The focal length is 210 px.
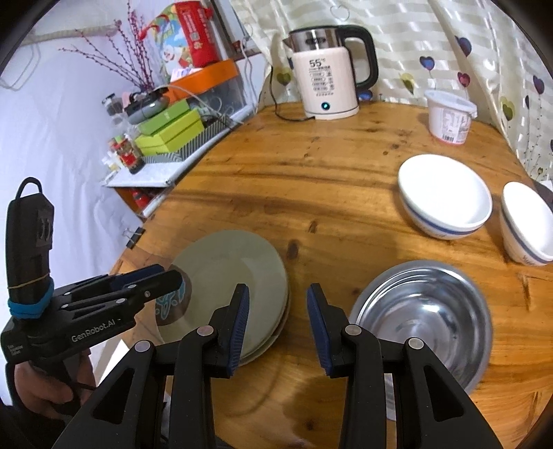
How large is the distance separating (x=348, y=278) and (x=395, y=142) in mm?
287

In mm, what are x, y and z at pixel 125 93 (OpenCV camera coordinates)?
(-749, -704, 682)

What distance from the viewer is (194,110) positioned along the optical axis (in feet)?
1.733

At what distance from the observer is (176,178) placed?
0.509 metres

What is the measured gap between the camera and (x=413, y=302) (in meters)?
0.156

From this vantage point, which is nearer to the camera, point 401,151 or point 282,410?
point 282,410

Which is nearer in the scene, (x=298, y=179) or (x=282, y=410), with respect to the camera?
(x=282, y=410)

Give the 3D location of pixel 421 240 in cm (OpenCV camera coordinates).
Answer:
(16.3, 0.7, 19.8)

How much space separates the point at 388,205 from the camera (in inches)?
9.47

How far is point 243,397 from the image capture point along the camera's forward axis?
152mm

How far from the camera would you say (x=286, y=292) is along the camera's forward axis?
0.580 feet

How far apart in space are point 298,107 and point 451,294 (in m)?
0.618

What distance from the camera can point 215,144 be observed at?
59.8 centimetres

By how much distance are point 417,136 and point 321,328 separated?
1.391 feet

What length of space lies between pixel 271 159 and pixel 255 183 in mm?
75

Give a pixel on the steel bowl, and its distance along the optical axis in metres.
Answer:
(425, 317), 0.147 metres

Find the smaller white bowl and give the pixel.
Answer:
(527, 224)

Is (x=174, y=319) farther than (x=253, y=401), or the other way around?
(x=174, y=319)

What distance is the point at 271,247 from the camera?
0.210m

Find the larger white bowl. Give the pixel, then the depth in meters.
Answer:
(446, 197), 0.181 meters
